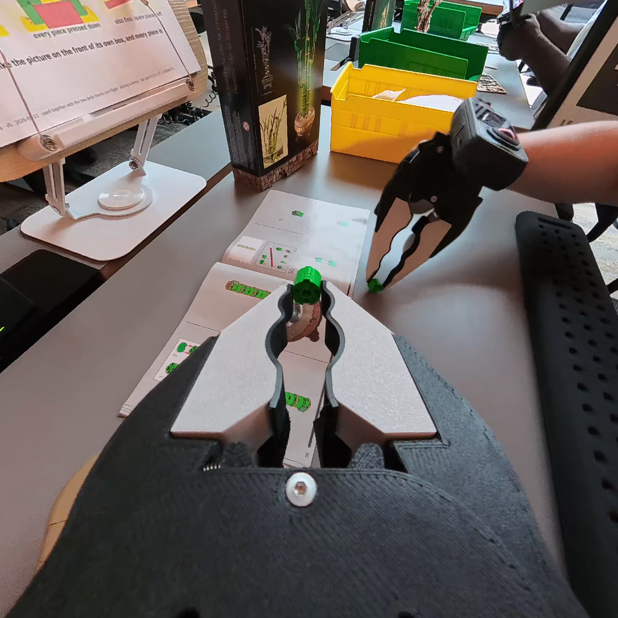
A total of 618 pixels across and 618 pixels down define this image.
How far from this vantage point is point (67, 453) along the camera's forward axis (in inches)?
8.36

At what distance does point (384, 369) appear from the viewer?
81 millimetres

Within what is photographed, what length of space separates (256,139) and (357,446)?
0.431 meters

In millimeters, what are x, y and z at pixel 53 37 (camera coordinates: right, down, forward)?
(-222, -236, 226)

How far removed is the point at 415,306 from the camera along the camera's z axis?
325mm

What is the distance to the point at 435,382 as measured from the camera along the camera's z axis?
0.077m

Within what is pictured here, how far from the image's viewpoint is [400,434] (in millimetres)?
64

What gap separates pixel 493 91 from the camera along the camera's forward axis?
31.50 inches

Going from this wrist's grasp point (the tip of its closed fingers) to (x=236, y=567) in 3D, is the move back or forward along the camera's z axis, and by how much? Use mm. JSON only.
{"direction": "back", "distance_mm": 112}

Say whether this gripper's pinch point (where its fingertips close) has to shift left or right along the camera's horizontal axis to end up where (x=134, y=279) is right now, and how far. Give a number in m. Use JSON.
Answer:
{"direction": "left", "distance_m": 0.214}

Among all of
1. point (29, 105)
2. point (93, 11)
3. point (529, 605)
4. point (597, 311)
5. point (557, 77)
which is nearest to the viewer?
point (529, 605)

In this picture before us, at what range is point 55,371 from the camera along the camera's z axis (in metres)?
0.249

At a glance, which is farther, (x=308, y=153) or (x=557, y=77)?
(x=557, y=77)

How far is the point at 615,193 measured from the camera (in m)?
0.333

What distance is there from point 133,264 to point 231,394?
1.113 ft

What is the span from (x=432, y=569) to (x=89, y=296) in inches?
15.00

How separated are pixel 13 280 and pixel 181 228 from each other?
19.6 cm

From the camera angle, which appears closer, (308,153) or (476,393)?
(476,393)

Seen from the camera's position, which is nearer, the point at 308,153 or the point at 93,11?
the point at 93,11

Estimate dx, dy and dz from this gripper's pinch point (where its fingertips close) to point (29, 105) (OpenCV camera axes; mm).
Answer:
(-231, -155, 62)

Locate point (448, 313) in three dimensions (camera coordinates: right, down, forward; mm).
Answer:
(174, 6, 322)

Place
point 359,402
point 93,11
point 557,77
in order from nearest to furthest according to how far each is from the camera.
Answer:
point 359,402 < point 93,11 < point 557,77

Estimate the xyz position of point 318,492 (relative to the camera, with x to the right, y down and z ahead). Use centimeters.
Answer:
(0.2, 3.5, 5.0)

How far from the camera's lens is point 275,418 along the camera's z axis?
0.240 ft

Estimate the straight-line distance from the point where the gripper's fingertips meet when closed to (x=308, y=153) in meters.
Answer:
0.461

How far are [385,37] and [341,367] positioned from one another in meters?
1.060

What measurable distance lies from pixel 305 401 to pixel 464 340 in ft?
0.653
